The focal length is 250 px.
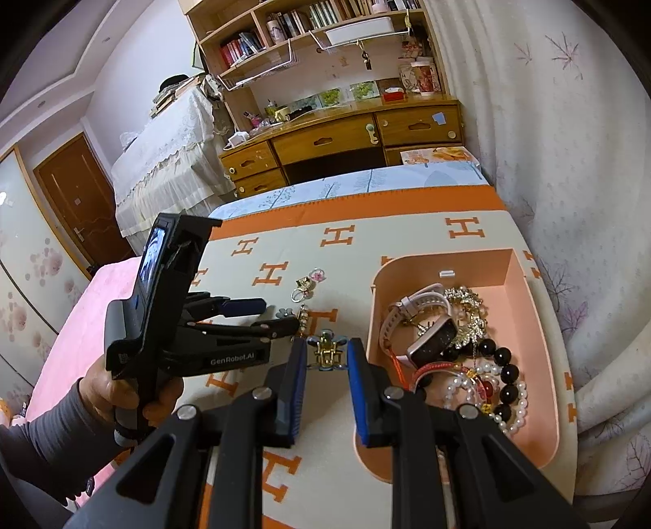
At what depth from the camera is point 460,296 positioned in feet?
0.670

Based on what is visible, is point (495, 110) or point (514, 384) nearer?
point (514, 384)

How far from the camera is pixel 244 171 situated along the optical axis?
117.2cm

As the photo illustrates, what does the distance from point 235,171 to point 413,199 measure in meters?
1.139

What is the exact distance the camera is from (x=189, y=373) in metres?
0.140

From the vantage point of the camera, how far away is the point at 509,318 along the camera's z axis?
17.8cm

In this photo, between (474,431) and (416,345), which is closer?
(474,431)

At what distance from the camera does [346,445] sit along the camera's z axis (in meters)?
0.159

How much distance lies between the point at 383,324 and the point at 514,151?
49.2cm

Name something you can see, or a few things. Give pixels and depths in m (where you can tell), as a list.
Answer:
- grey sleeve (60, 433)
- peach box (447, 260): 0.201 m
- wooden desk (337, 138): 0.936 m

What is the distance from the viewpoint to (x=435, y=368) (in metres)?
0.159

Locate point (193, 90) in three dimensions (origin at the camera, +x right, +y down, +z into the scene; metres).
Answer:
(-0.779, -1.105, 0.977)

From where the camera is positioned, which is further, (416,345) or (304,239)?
(304,239)

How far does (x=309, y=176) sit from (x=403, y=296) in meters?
1.094

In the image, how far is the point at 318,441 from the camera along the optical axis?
0.167m

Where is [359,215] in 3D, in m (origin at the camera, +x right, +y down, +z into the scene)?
(0.051, -0.098, 0.368)

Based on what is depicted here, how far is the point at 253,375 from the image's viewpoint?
230 millimetres

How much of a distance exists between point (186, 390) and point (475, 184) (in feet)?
1.684
